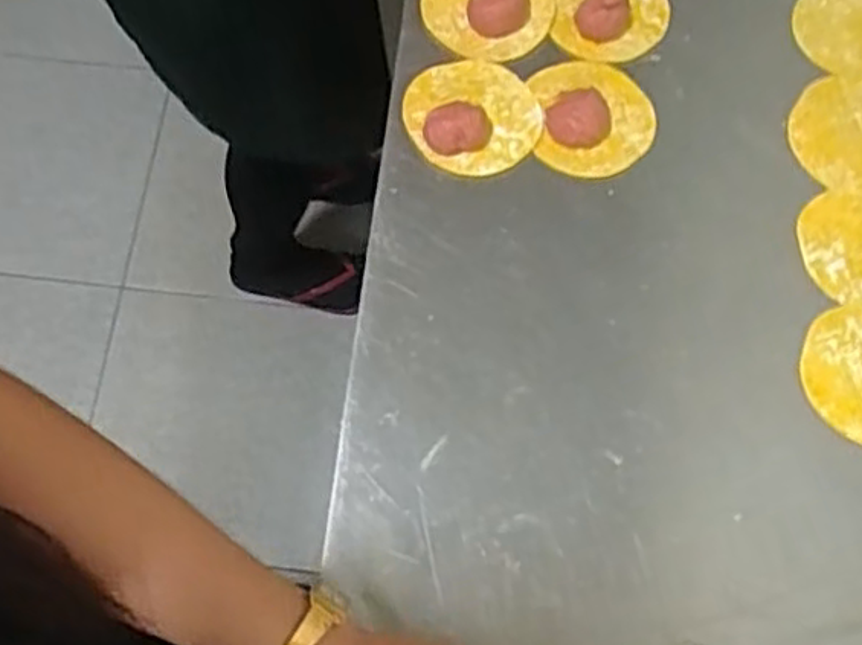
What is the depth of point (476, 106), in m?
0.558
